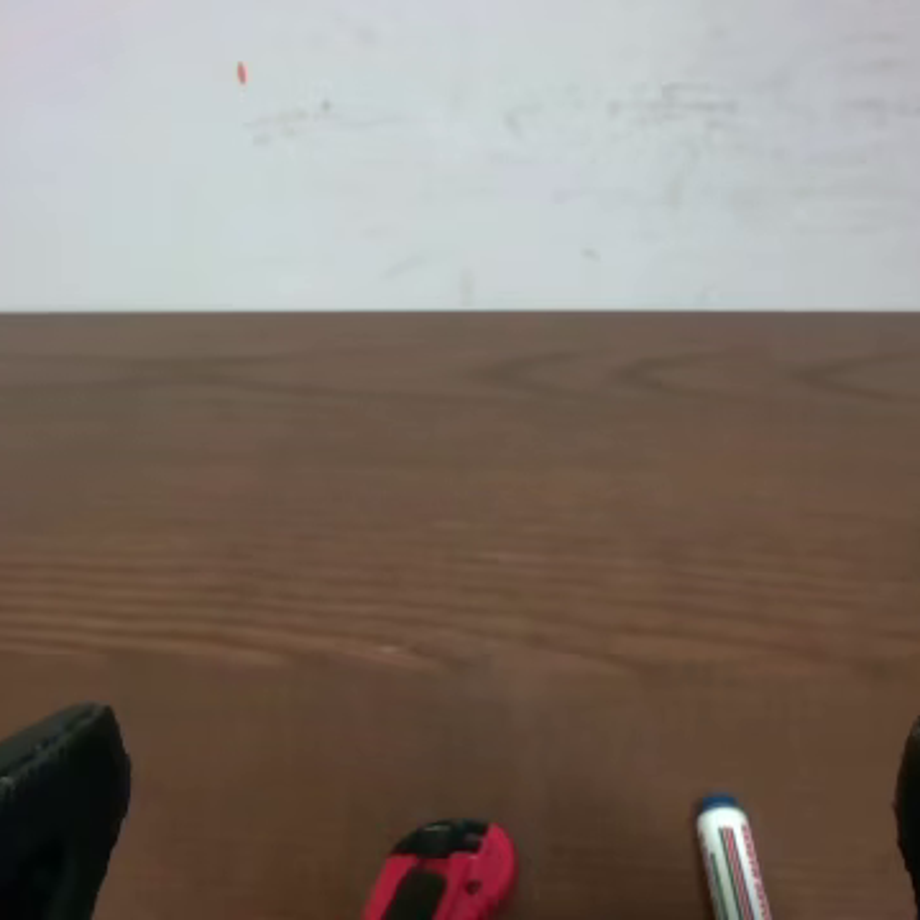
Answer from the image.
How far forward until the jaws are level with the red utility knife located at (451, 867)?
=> around 95 millimetres
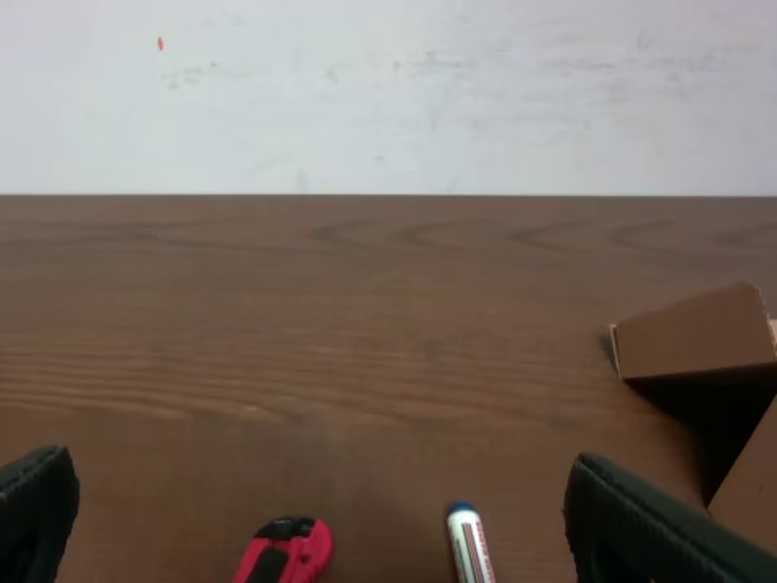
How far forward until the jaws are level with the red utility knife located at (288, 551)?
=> around 94 millimetres
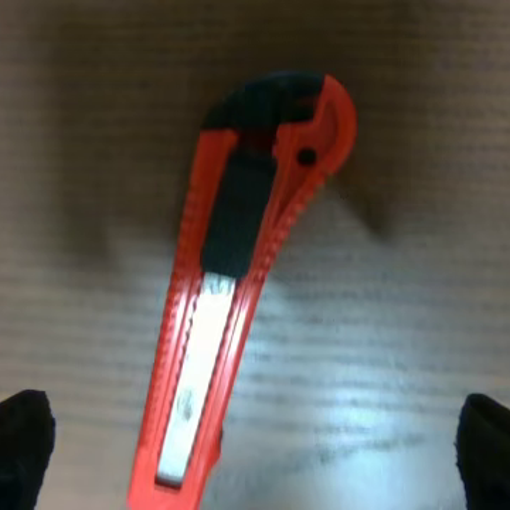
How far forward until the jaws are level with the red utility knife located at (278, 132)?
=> around 44 millimetres
